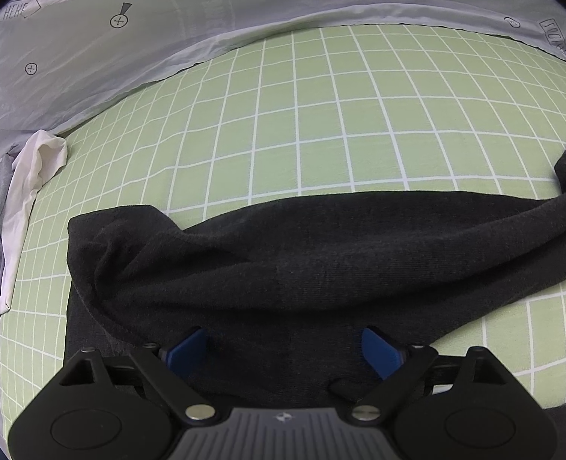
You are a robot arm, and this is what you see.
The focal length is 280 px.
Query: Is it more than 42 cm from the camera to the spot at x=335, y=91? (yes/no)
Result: No
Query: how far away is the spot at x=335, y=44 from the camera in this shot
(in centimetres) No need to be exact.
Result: It's about 28 cm away.
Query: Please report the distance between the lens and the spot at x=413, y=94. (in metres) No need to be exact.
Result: 0.22 m, roughly.
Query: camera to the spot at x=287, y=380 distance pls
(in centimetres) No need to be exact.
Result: It's roughly 14 cm from the lens.
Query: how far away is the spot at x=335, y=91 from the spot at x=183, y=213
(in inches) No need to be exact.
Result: Looks like 7 in.
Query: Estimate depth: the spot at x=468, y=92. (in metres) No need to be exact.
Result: Approximately 0.21 m.
